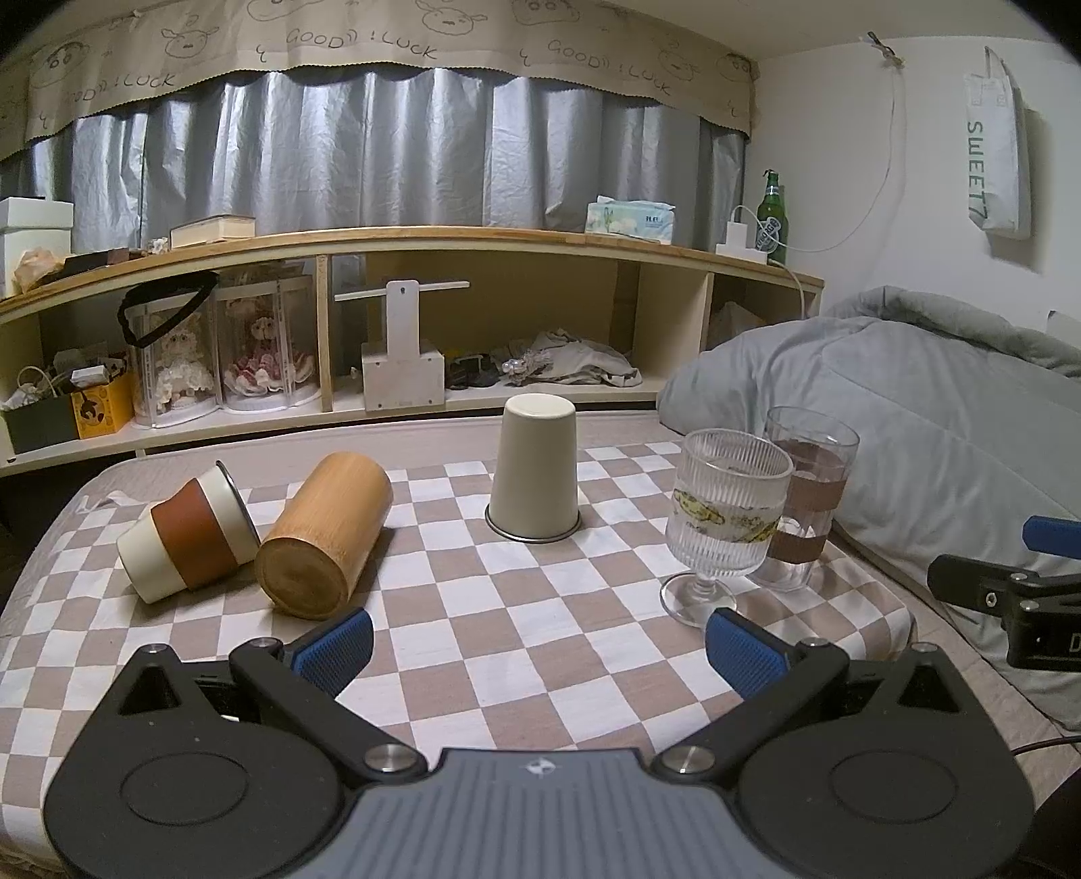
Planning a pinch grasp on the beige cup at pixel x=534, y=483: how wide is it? about 6.3 cm
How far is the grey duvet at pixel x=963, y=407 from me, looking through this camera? about 46.4 cm
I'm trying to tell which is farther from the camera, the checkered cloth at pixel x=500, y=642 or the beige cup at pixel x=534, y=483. the beige cup
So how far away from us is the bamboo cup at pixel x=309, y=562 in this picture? about 28.2 cm
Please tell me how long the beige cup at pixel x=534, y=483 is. about 11.9 cm
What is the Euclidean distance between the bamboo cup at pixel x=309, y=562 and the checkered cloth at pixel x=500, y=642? about 12.8 cm
